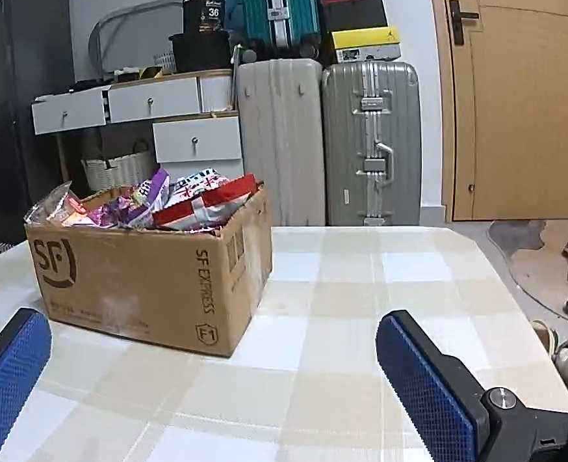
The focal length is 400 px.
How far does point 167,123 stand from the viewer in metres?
1.65

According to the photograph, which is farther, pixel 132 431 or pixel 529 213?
pixel 529 213

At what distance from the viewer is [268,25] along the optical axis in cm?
148.0

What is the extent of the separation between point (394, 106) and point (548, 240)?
3.666 ft

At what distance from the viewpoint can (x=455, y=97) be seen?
1.92m

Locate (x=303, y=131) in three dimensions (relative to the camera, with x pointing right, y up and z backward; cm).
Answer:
(8.3, 39.7, -157.5)

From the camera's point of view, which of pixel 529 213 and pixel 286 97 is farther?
pixel 529 213

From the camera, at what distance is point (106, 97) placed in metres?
1.63

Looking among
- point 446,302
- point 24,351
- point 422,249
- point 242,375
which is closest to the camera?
point 24,351

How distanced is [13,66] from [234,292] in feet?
6.93

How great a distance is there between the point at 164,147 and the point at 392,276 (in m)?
1.46

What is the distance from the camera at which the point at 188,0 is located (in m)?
1.51

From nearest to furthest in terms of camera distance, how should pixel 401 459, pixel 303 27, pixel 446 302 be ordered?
pixel 401 459
pixel 446 302
pixel 303 27

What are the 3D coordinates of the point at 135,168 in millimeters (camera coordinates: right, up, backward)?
(-707, 299, -1806)

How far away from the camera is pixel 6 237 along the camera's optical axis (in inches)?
78.96

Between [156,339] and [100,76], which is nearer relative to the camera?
[156,339]

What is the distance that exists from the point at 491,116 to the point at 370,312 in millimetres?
1985

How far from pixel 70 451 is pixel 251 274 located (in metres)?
0.23

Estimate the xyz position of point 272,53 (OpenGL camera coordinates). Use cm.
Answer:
(-2.8, 73.0, -154.1)

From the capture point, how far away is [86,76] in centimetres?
212.3

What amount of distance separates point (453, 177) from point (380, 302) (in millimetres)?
1891

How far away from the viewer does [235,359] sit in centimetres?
32.6

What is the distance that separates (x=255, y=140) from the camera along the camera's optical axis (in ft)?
5.32
